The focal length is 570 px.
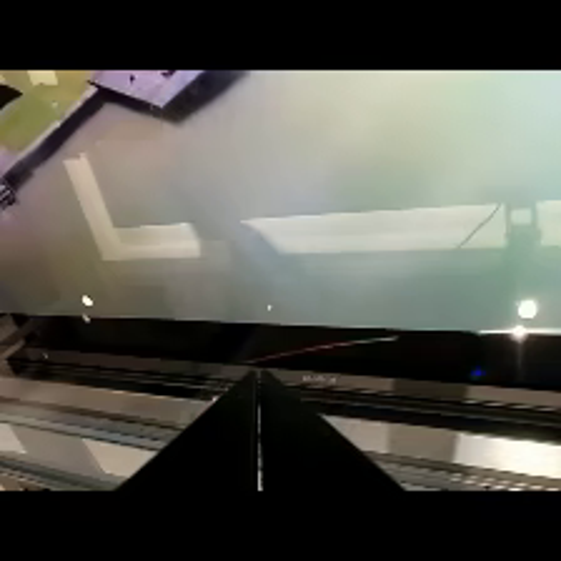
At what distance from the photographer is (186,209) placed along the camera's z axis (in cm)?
32.1

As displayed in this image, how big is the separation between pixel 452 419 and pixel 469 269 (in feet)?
0.291

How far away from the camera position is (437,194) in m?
0.252

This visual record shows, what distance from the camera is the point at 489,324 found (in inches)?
10.66

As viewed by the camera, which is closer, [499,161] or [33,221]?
[499,161]

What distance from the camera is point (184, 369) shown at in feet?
1.275

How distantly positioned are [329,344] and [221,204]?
98 mm

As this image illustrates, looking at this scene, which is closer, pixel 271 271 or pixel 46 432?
pixel 271 271

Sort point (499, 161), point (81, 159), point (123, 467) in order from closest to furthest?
point (499, 161) < point (81, 159) < point (123, 467)

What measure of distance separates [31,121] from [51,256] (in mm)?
92

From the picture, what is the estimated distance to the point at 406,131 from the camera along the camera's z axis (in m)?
0.245

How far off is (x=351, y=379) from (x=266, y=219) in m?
0.103

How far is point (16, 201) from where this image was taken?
38.4cm

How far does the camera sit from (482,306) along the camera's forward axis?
0.268 meters

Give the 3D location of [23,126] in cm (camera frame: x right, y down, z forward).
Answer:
(-13.2, -11.2, 34.7)

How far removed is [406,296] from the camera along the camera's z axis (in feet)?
0.932

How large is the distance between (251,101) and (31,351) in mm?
292

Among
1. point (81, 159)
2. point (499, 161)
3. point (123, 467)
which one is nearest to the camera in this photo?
point (499, 161)

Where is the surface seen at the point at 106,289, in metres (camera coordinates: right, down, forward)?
(-0.092, -0.015, 0.385)

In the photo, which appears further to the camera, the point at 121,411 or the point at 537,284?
the point at 121,411

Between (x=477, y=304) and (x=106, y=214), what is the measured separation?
8.57 inches

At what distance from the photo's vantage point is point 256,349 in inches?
13.74

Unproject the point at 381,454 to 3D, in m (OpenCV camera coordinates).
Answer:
(0.082, 0.085, 0.341)
